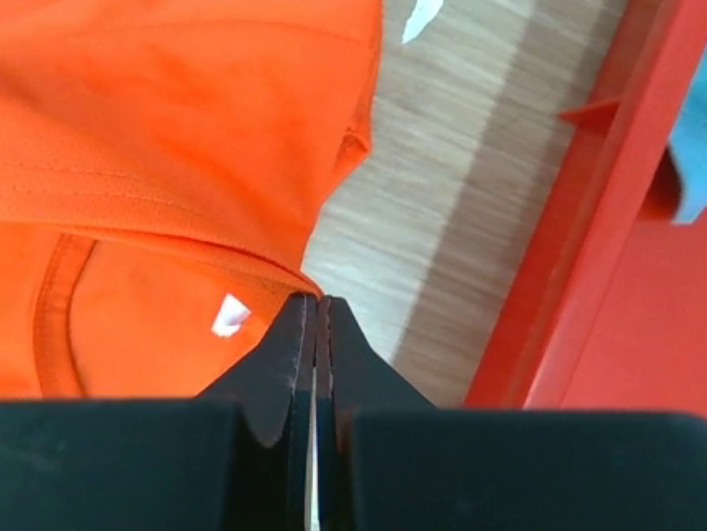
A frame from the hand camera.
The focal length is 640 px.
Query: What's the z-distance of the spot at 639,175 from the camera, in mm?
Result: 200
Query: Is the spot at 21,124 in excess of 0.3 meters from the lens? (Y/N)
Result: N
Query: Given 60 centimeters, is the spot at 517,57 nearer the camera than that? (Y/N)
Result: Y
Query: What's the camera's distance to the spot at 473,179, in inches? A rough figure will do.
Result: 11
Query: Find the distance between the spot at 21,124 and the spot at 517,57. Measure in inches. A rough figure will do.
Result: 8
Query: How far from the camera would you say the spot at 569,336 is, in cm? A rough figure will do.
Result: 20
